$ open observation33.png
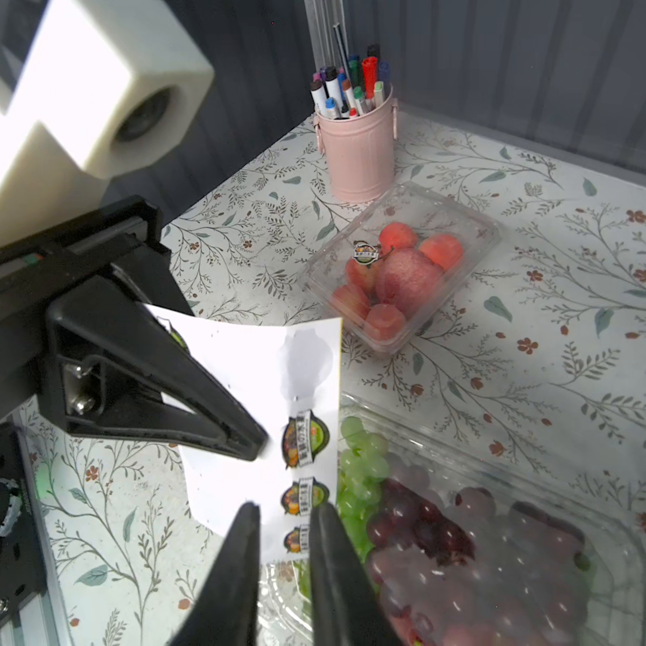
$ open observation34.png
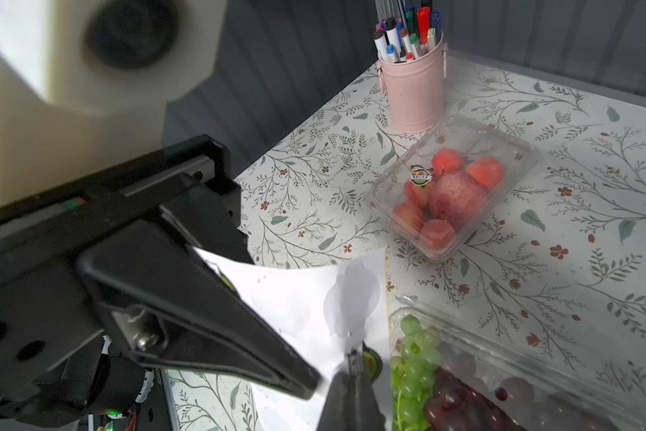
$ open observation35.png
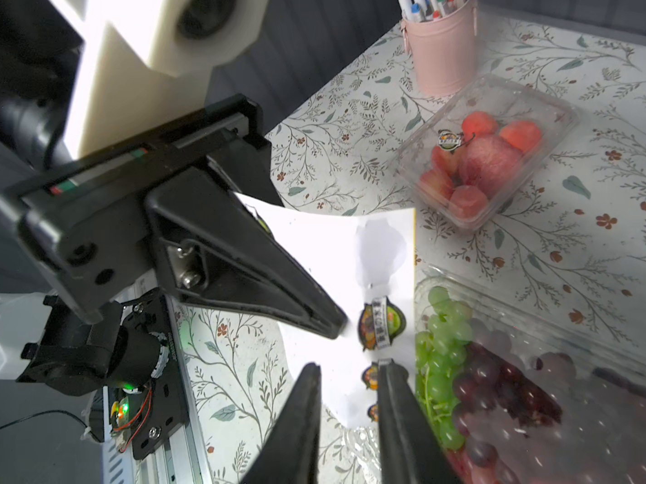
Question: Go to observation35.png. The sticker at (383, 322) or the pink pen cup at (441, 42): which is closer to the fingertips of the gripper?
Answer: The sticker

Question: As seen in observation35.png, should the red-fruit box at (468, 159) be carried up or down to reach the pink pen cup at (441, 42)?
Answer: Up

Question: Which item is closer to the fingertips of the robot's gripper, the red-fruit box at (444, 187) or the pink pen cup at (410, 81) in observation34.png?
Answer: The red-fruit box

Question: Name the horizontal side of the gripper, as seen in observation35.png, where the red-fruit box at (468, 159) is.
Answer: Right

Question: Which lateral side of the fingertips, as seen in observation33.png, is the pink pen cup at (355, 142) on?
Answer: Right

